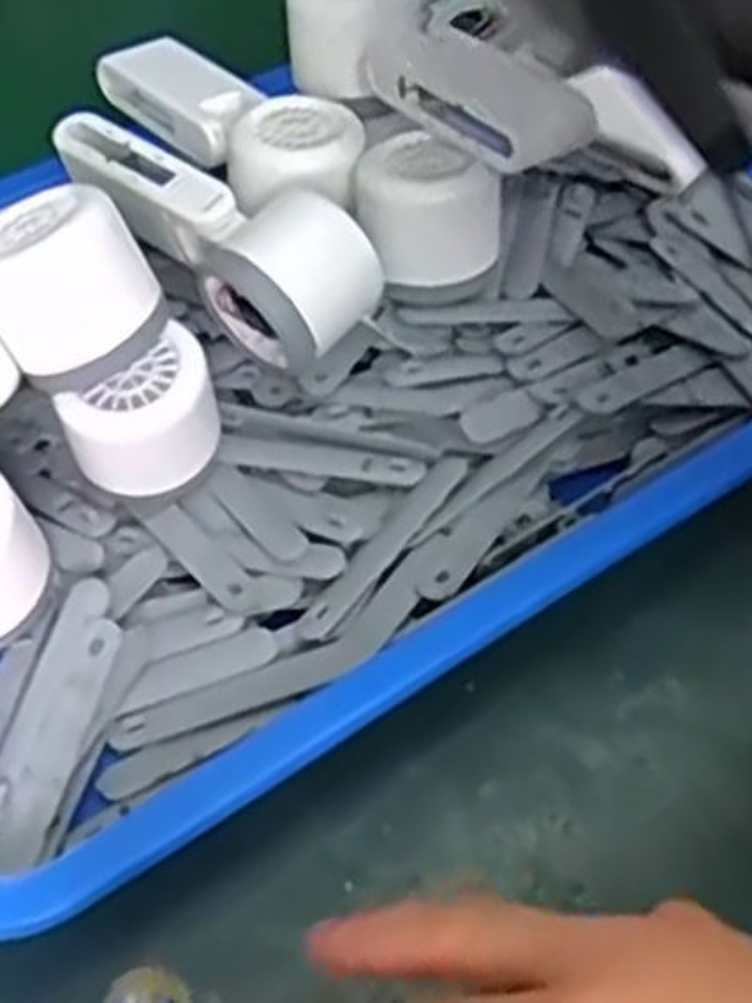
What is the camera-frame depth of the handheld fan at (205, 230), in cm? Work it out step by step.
Edge pixels: (77, 112), (334, 369)
Real size across the line of sight: about 15.3 cm
Size in pixels = sqrt((334 - 77)^2 + (369 - 112)^2) = 363 px
Focal length: about 1310 px
Distance = focal length * real size / size in pixels = 1310 * 15.3 / 363 = 55.2 cm
